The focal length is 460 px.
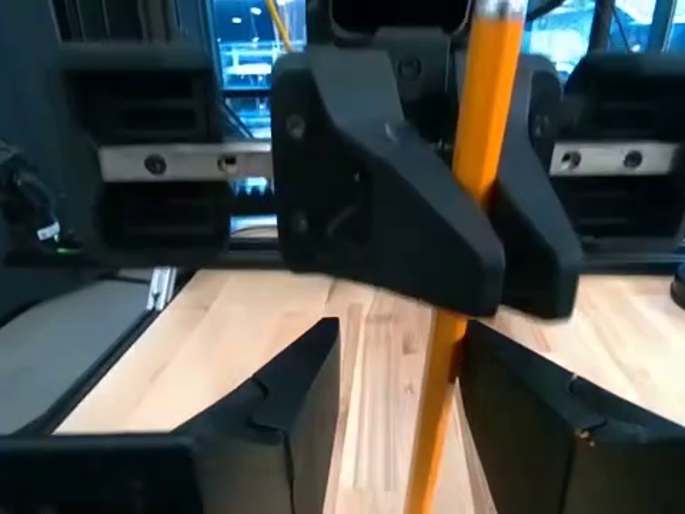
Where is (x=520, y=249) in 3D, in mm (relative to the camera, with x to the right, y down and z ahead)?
(35, -2, 89)

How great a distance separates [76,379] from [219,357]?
4.99 inches

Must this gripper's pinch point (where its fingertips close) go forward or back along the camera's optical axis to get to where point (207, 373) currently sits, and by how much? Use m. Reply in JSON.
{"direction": "forward", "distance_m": 0.325}

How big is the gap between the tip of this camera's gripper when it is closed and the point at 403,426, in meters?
0.278

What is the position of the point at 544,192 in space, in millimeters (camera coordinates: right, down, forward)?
(41, -13, 92)

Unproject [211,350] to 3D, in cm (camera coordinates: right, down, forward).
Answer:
(-13.0, 9.4, 46.8)

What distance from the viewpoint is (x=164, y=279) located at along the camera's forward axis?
1.837ft

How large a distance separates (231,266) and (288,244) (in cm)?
55.1

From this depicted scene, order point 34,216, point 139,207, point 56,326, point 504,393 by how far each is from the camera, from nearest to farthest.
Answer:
point 504,393, point 139,207, point 34,216, point 56,326

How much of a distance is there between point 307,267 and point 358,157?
1.31 inches

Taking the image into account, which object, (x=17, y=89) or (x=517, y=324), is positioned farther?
(x=17, y=89)

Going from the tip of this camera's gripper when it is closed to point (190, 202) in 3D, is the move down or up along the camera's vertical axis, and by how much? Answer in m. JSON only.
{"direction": "up", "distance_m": 0.034}

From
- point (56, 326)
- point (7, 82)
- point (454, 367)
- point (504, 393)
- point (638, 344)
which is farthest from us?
point (56, 326)

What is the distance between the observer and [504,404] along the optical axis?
0.077 m

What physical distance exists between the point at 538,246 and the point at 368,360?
37.1cm

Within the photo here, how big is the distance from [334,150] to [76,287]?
3020 mm

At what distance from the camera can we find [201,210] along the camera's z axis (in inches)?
5.18

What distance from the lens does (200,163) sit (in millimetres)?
122

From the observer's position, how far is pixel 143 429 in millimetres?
369

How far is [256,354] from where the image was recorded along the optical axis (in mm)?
457

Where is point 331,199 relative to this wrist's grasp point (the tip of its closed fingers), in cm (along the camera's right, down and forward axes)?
(-1.7, -3.3, 0.2)

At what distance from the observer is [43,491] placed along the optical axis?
0.036 metres

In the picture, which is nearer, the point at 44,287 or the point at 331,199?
the point at 331,199

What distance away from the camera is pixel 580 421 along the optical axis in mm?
59

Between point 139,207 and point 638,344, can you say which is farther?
point 638,344

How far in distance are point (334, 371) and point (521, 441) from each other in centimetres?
3.6

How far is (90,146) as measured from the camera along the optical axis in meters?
0.116
